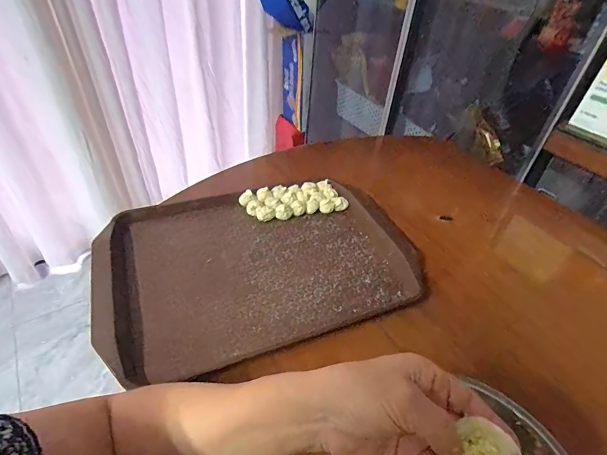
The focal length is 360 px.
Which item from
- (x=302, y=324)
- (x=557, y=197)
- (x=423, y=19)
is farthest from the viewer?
(x=423, y=19)

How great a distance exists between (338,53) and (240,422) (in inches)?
58.38

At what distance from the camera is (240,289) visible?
475 millimetres

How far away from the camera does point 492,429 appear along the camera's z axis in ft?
0.82

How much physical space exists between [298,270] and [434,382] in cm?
27.5

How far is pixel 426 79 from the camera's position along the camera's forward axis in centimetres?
111.9

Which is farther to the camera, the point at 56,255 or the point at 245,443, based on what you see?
the point at 56,255

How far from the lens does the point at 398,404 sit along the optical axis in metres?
0.23

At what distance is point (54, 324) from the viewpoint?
1.40 m

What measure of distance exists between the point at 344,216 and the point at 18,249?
1.60 m

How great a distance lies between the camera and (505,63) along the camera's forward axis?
100.8cm

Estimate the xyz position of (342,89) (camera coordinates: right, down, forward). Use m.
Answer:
(0.173, -0.614, 1.597)

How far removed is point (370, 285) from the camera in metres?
0.50

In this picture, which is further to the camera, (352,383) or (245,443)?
(245,443)

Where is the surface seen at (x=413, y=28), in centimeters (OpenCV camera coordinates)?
(30.7, -55.9, 101.1)

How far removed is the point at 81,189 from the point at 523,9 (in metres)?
1.67

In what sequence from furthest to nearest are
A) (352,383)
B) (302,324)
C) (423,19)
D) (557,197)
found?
(423,19) → (557,197) → (302,324) → (352,383)

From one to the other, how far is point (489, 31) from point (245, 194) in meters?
0.92

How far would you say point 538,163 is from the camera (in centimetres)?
80.8

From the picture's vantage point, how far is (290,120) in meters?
1.64

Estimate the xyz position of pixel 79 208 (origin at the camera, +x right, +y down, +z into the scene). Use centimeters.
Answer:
(-98.5, -8.1, 156.9)

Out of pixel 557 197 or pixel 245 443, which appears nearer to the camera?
pixel 245 443
